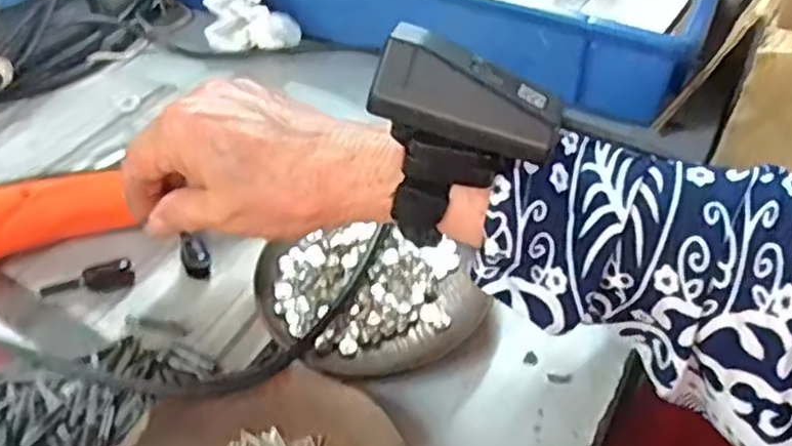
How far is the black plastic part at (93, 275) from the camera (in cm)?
36.7
